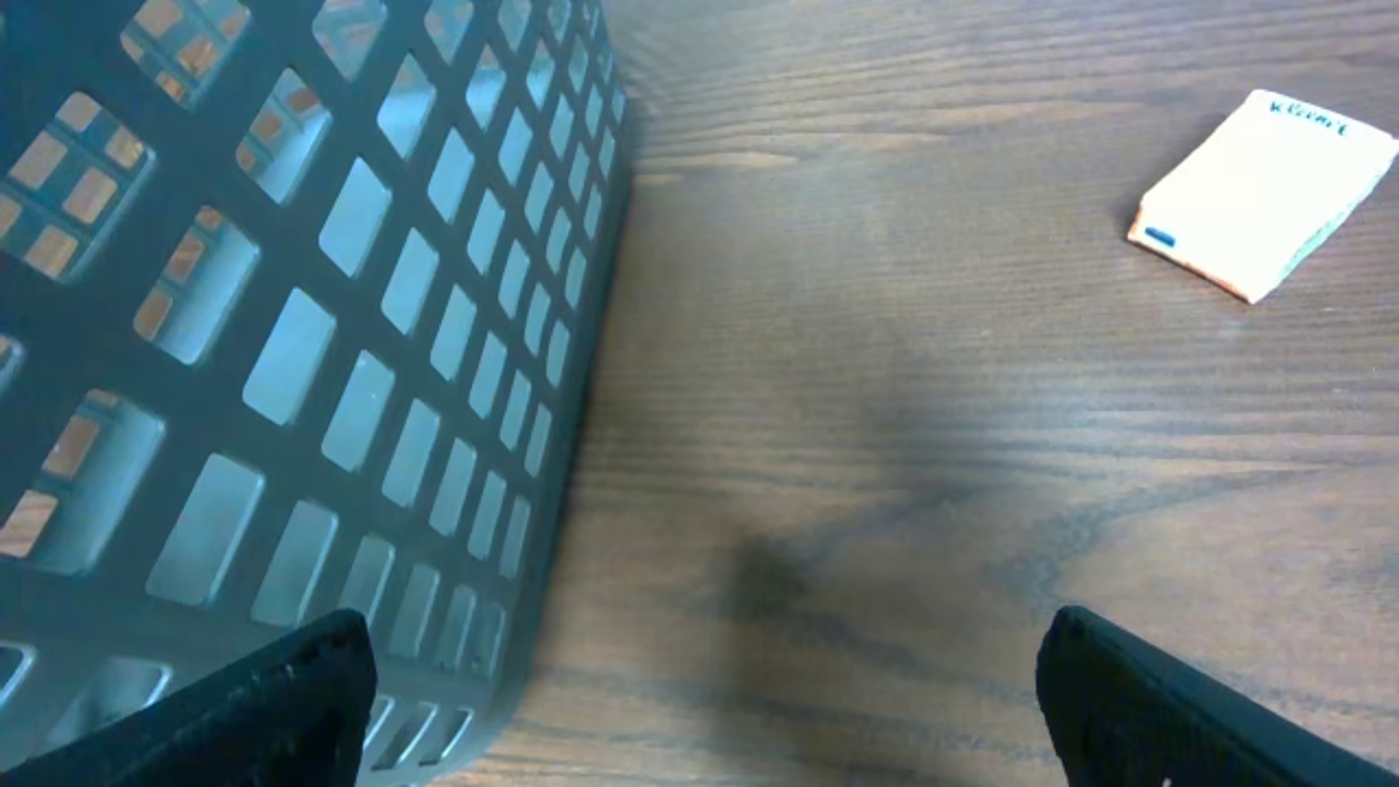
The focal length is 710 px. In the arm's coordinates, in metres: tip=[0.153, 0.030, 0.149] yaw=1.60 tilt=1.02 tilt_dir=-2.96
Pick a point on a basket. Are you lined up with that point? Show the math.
Basket: pixel (313, 186)
Where the gripper would land if lowered straight down: (818, 747)
Offset right in the image: about -0.073 m
Offset up in the image: about 0.085 m
Image right, in the arm's axes = (cos(yaw), sin(yaw)) = (cos(1.60), sin(1.60)) = (-0.029, 1.000)
Image up, in the arm's axes = (-sin(yaw), cos(yaw)) = (-1.000, -0.029)
Move = offset right * image right + offset up * image up = -0.073 * (-0.029, 1.000) + 0.085 * (-1.000, -0.029) = (-0.083, -0.075) m
Goal = tip + move = (0.153, 0.030) + (-0.083, -0.075) = (0.070, -0.045) m
Distance to move = sqrt((-0.083)^2 + (-0.075)^2) = 0.112 m
Lined up (within 0.02 m)? 0.112 >= 0.02, so no
